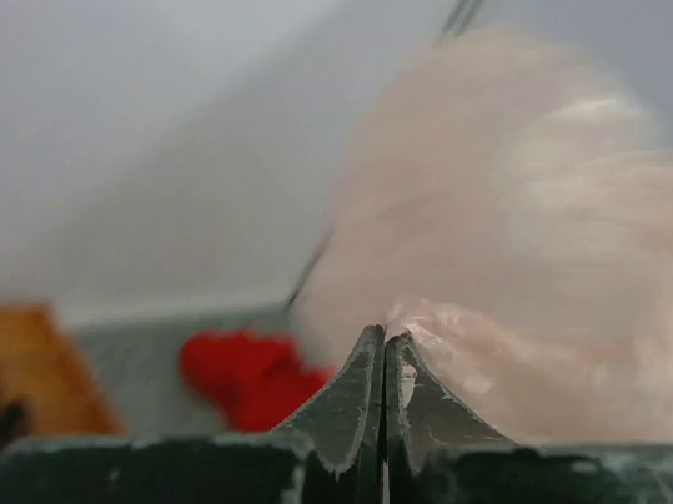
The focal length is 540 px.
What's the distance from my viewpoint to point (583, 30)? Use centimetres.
approximately 77.8 centimetres
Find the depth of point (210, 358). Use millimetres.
approximately 783 millimetres
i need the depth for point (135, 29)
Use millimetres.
approximately 628 millimetres
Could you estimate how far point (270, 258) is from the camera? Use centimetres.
approximately 103.0 centimetres
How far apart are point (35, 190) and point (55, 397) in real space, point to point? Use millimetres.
approximately 254 millimetres
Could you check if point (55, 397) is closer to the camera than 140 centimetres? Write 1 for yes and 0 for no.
1
